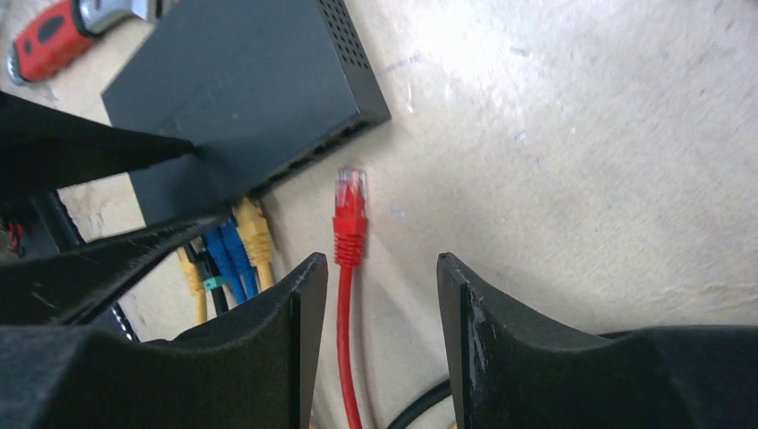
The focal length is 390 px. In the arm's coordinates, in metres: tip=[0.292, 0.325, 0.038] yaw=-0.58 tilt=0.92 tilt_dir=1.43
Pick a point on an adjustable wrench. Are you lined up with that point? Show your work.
Adjustable wrench: at (67, 29)
Going straight down, the gripper lands at: (409, 279)
Offset right in the picture ≈ -0.241 m
Offset up in the picture ≈ 0.154 m
Picture right, in the arm's axes = (cos(yaw), sin(yaw)) = (cos(-0.58), sin(-0.58)) = (0.836, -0.548)
Picture up, in the arm's axes = (-sin(yaw), cos(yaw)) = (0.548, 0.836)
Move = offset right * picture right + offset up * picture up = -0.241 * (0.836, -0.548) + 0.154 * (0.548, 0.836) = (-0.117, 0.261) m
New position = tip + move = (0.292, 0.325) + (-0.117, 0.261) = (0.175, 0.586) m
Length of the move = sqrt((-0.117)^2 + 0.261^2) = 0.286 m
Lined up (within 0.02 m)? 0.286 >= 0.02, so no
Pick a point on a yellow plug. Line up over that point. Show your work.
Yellow plug: at (248, 214)
Going straight down, the gripper lands at: (409, 279)
Offset right in the picture ≈ -0.079 m
Offset up in the picture ≈ 0.028 m
Picture right, in the arm's axes = (cos(yaw), sin(yaw)) = (cos(-0.58), sin(-0.58)) = (0.836, -0.548)
Picture up, in the arm's axes = (-sin(yaw), cos(yaw)) = (0.548, 0.836)
Move = offset right * picture right + offset up * picture up = -0.079 * (0.836, -0.548) + 0.028 * (0.548, 0.836) = (-0.051, 0.067) m
New position = tip + move = (0.292, 0.325) + (-0.051, 0.067) = (0.241, 0.392) m
Length of the move = sqrt((-0.051)^2 + 0.067^2) = 0.084 m
Lined up already (within 0.02 m)? 0.084 >= 0.02, so no
